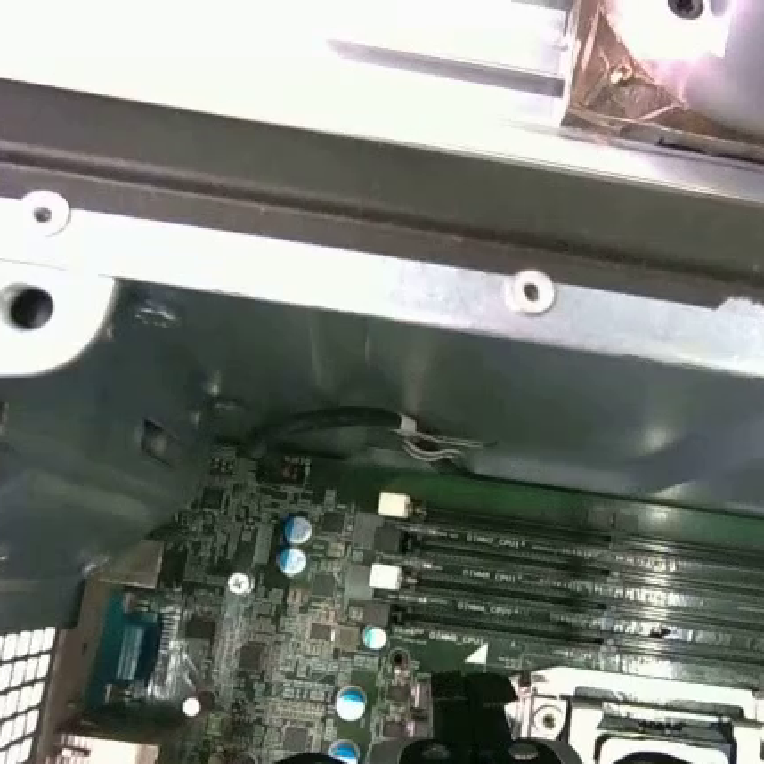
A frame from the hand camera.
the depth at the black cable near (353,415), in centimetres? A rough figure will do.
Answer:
Around 16 cm.
